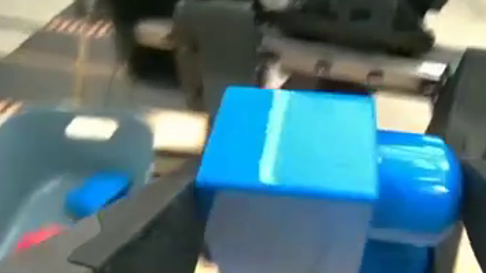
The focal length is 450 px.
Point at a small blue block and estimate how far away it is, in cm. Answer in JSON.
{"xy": [104, 188], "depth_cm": 59.3}
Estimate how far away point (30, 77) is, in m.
2.382
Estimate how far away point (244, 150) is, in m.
0.092
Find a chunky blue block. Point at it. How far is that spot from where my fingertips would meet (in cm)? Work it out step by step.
Where the fingertips would meet: pixel (336, 176), depth ≈ 11.0 cm
Chunky blue block: pixel (286, 177), depth ≈ 8.8 cm
Ahead = object depth - fingertip depth = 8.8 - 11.0 = -2.2 cm
Right of the fingertips ≈ -1.2 cm
Down from the fingertips ≈ -0.4 cm
Straight-line distance = √(ahead² + right² + down²) = √((-2.2)² + (-1.2)² + (-0.4)²) = 2.5 cm
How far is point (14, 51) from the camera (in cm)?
257.5
